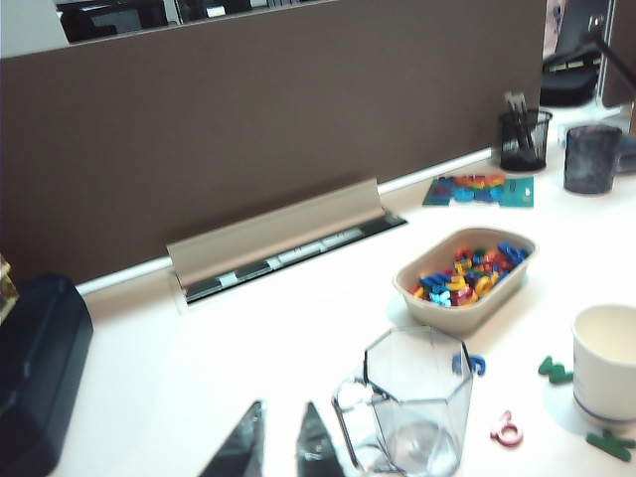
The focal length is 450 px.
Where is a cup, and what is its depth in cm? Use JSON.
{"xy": [603, 330], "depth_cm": 38.8}
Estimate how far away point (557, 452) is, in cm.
36.4
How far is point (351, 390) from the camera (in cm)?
33.0
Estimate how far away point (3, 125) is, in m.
0.562
